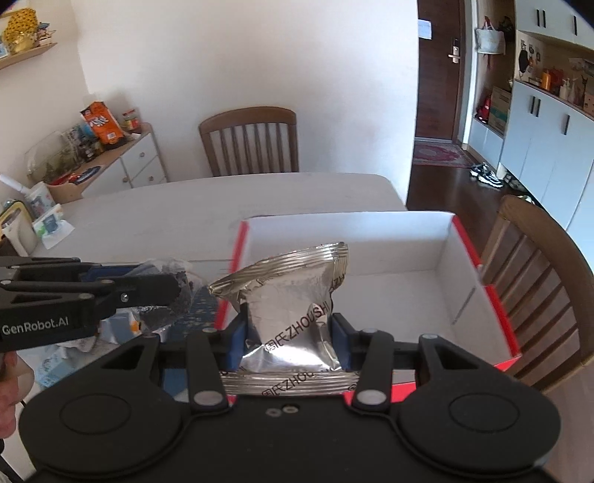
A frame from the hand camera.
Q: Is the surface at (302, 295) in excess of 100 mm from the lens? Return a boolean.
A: True
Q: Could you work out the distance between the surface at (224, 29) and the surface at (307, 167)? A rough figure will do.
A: Roughly 772 mm in a straight line.
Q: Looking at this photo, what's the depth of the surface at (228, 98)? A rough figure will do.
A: 1079 mm or so.
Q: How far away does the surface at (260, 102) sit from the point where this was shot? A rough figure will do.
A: The depth is 1091 mm.
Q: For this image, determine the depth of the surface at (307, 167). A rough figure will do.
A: Maybe 1300 mm.
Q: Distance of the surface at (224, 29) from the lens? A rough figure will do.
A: Approximately 847 mm.
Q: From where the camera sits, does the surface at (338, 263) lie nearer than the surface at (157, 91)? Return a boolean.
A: True
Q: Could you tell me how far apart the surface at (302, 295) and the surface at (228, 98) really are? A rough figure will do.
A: I'd say 1216 mm.
